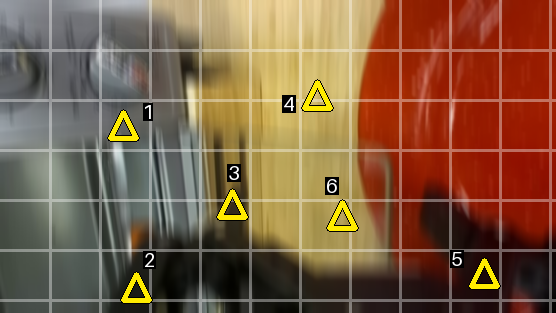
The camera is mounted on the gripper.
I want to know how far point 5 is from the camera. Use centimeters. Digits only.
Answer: 8.5
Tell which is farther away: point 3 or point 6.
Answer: point 6
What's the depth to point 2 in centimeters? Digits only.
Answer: 8.5
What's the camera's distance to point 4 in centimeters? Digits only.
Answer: 22.9
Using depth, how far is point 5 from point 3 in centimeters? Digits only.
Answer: 9.0
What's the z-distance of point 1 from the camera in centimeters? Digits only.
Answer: 22.1
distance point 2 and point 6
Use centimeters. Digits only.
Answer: 16.8
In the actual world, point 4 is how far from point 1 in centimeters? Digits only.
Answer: 13.8
